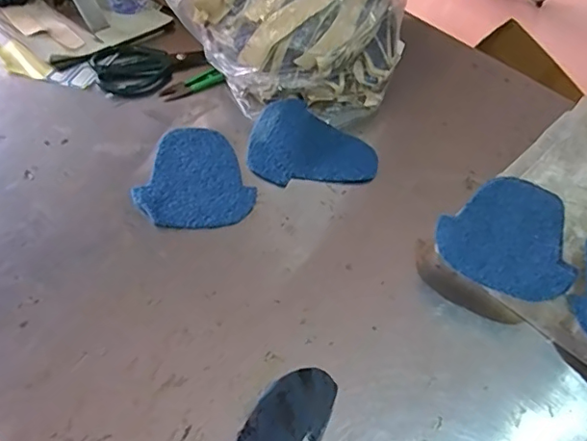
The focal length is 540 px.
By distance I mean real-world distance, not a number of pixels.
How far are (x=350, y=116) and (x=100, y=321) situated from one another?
417mm

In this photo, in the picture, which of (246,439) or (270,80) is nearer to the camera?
(246,439)

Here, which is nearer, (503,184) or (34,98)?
(503,184)

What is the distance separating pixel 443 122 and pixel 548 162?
145mm

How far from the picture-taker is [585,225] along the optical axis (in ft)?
1.915

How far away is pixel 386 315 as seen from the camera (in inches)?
20.10

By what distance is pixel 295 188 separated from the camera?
2.022 ft

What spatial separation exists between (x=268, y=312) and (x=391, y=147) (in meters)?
0.299

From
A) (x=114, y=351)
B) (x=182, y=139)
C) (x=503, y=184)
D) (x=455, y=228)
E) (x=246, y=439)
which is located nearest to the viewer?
(x=246, y=439)

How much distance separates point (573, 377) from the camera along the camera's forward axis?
19.04 inches

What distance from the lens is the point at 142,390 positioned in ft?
1.447

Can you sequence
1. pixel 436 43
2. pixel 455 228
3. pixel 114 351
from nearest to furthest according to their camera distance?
1. pixel 114 351
2. pixel 455 228
3. pixel 436 43

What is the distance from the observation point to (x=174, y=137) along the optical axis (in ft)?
2.159

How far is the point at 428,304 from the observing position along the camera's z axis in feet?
1.717

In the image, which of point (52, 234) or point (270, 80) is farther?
point (270, 80)

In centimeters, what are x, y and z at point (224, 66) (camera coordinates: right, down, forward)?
(-9.2, -20.5, 71.4)

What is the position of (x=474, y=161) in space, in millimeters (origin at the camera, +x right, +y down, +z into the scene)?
(230, -75, 679)

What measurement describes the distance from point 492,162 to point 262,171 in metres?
0.293

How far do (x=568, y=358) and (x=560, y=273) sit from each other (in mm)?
78

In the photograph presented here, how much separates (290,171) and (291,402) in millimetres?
415

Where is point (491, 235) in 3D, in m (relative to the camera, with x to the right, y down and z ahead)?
(0.197, 0.015, 0.533)

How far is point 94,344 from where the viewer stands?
0.467 meters

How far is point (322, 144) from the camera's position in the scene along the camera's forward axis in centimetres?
65.5
